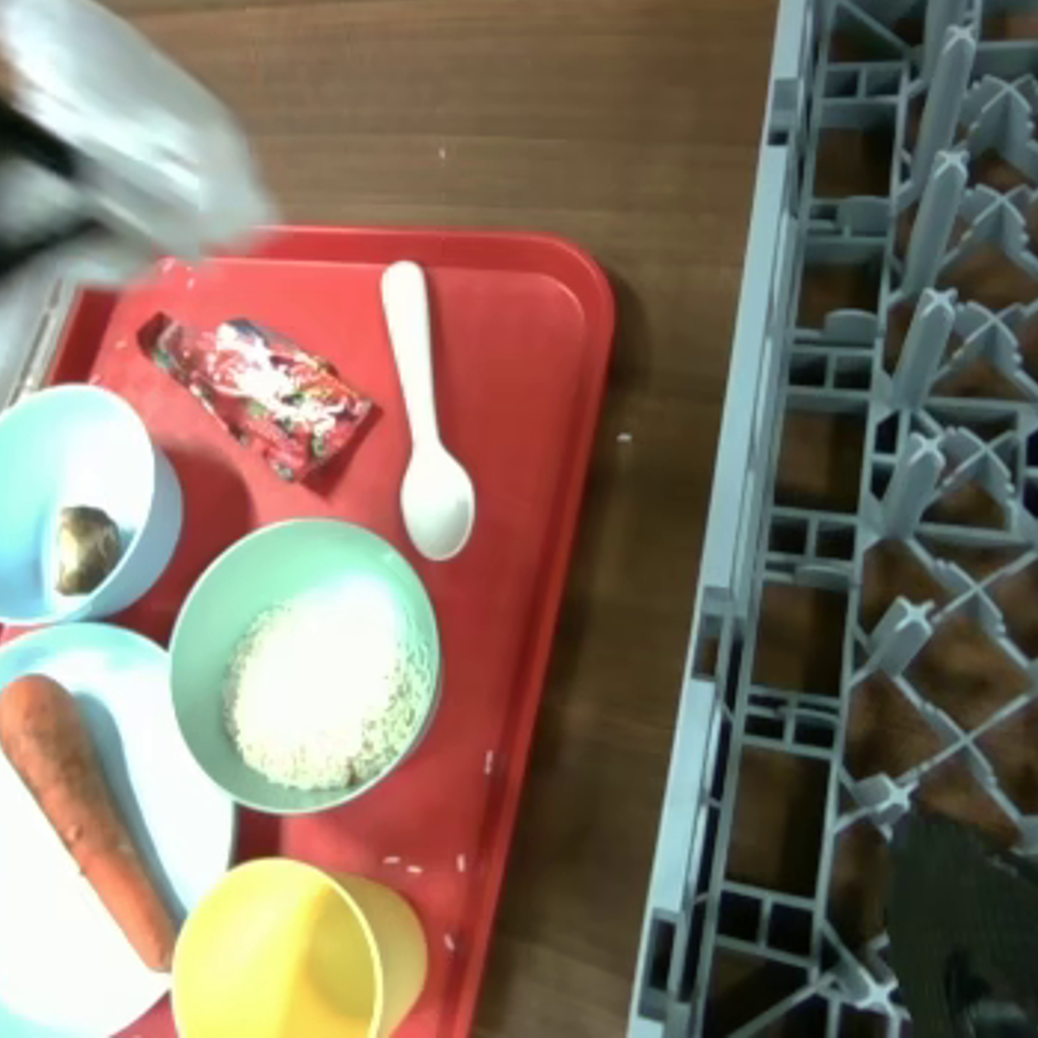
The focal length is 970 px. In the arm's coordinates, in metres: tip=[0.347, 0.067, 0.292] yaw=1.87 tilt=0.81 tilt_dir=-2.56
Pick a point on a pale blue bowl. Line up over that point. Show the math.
Pale blue bowl: at (63, 455)
Where the gripper would land: (648, 852)
Offset right in the image ≈ -0.271 m
Offset up in the image ≈ 0.184 m
Image right, in the arm's axes = (cos(yaw), sin(yaw)) = (cos(1.87), sin(1.87)) = (-0.295, 0.956)
Image up, in the arm's axes = (-sin(yaw), cos(yaw)) = (-0.956, -0.295)
Move = offset right × image right + offset up × image up = -0.271 × (-0.295, 0.956) + 0.184 × (-0.956, -0.295) = (-0.096, -0.313) m
New position = tip + move = (0.347, 0.067) + (-0.096, -0.313) = (0.251, -0.246) m
Distance to move = √((-0.096)² + (-0.313)²) = 0.327 m
Already lined up (within 0.02 m)? 0.327 ≥ 0.02, so no
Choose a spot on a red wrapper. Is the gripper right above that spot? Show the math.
Red wrapper: at (295, 413)
Where the gripper would land: (648, 852)
Offset right in the image ≈ -0.156 m
Offset up in the image ≈ 0.202 m
Image right, in the arm's axes = (cos(yaw), sin(yaw)) = (cos(1.87), sin(1.87)) = (-0.295, 0.956)
Image up, in the arm's axes = (-sin(yaw), cos(yaw)) = (-0.956, -0.295)
Move = offset right × image right + offset up × image up = -0.156 × (-0.295, 0.956) + 0.202 × (-0.956, -0.295) = (-0.147, -0.209) m
New position = tip + move = (0.347, 0.067) + (-0.147, -0.209) = (0.200, -0.142) m
Distance to move = √((-0.147)² + (-0.209)²) = 0.256 m
Lined up (within 0.02 m)? 0.256 ≥ 0.02, so no
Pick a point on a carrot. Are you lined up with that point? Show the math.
Carrot: at (43, 736)
Where the gripper would land: (648, 852)
Offset right in the image ≈ -0.258 m
Offset up in the image ≈ 0.046 m
Image right, in the arm's axes = (cos(yaw), sin(yaw)) = (cos(1.87), sin(1.87)) = (-0.295, 0.956)
Image up, in the arm's axes = (-sin(yaw), cos(yaw)) = (-0.956, -0.295)
Move = offset right × image right + offset up × image up = -0.258 × (-0.295, 0.956) + 0.046 × (-0.956, -0.295) = (0.032, -0.260) m
New position = tip + move = (0.347, 0.067) + (0.032, -0.260) = (0.379, -0.193) m
Distance to move = √(0.032² + (-0.260)²) = 0.262 m
Lined up (within 0.02 m)? 0.262 ≥ 0.02, so no
